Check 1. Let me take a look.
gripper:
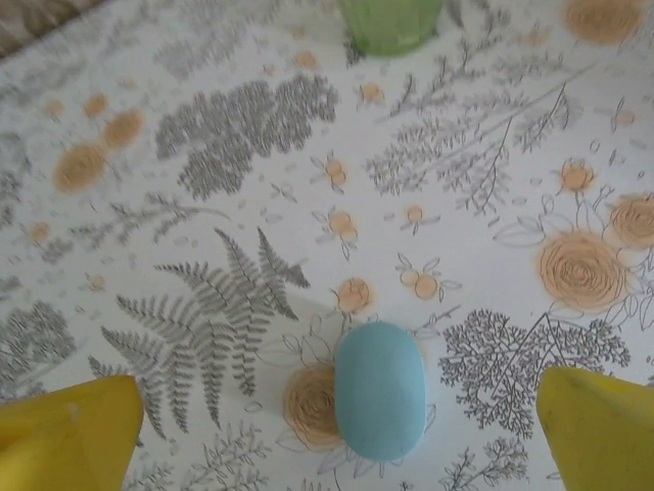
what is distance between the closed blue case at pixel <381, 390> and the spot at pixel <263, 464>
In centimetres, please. 7.5
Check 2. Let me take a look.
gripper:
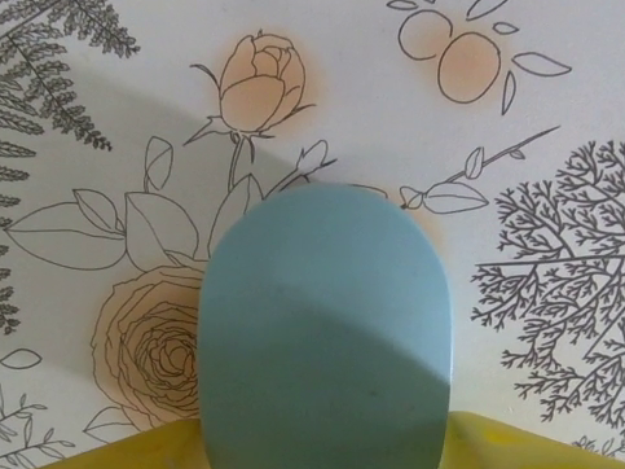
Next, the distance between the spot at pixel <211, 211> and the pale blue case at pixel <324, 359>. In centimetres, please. 4.1
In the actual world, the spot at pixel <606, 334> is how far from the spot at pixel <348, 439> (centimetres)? 5.8
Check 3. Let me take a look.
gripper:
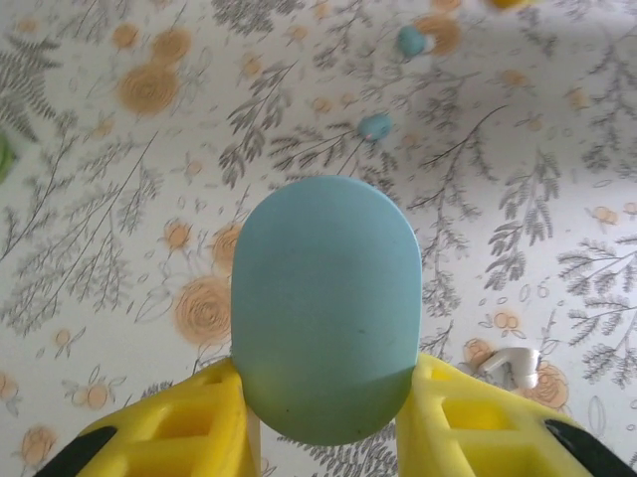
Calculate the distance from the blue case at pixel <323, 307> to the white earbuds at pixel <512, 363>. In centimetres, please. 18.5
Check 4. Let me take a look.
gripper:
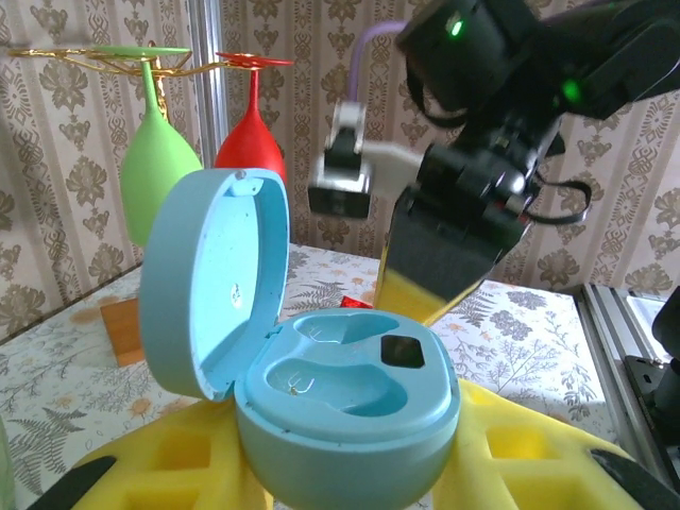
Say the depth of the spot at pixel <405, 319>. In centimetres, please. 9.8
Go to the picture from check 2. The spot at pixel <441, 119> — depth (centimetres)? 9.6
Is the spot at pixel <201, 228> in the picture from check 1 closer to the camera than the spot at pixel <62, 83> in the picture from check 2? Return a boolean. False
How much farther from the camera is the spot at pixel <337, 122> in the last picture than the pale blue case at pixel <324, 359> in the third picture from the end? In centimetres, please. 18.1
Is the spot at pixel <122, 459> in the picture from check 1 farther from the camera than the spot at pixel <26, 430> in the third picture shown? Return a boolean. False
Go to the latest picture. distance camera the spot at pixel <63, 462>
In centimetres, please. 36.8
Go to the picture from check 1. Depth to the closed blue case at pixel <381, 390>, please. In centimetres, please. 17.3
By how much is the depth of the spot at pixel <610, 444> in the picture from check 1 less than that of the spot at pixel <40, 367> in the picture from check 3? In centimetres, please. 15.6
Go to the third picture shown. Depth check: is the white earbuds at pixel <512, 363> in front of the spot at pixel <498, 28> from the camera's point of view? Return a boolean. True
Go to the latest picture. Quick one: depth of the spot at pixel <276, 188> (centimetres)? 9.2
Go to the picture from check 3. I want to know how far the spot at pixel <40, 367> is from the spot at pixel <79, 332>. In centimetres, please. 2.8
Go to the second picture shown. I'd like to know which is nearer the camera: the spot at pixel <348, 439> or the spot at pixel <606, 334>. spot at pixel <348, 439>
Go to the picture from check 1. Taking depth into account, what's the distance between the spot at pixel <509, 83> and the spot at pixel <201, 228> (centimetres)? 21.3
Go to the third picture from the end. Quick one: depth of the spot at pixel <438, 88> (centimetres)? 9.5
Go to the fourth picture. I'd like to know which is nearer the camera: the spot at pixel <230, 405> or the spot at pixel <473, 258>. spot at pixel <230, 405>
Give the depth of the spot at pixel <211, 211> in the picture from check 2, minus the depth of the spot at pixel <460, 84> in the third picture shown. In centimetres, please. -17.9
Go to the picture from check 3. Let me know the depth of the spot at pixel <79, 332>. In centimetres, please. 23.3
